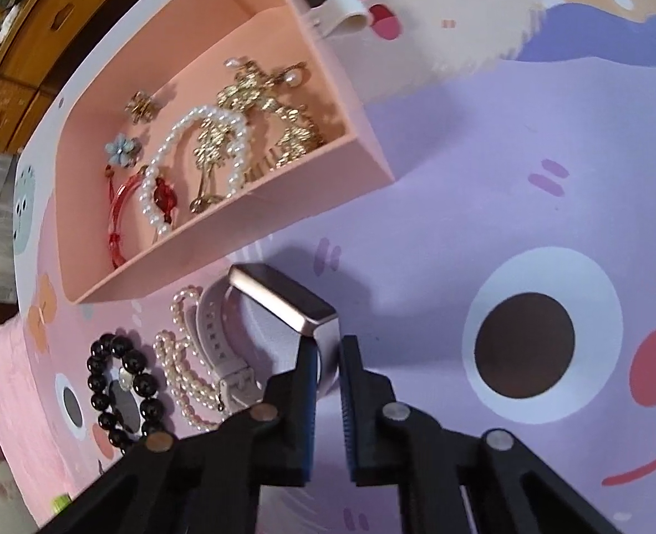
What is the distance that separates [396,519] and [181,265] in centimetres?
15.5

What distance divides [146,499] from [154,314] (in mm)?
150

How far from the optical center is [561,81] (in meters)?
0.10

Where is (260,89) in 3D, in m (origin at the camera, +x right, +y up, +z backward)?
(-0.030, 0.079, -0.135)

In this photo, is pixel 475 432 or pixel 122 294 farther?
pixel 122 294

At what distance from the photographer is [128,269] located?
0.12 metres

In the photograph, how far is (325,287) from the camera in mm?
137

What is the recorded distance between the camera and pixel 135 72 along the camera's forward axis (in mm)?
155

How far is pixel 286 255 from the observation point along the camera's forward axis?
0.14 metres

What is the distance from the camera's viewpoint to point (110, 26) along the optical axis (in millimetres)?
521

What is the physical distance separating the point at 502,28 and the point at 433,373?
0.15 metres

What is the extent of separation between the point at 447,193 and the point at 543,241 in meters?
0.04

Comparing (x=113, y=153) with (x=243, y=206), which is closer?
(x=243, y=206)

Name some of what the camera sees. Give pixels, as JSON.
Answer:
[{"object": "white smartwatch", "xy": [270, 313]}]

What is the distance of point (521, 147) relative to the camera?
4.21 inches

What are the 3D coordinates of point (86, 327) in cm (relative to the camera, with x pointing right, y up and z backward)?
(-18.7, -4.9, -21.3)

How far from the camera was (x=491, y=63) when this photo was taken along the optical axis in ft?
0.36
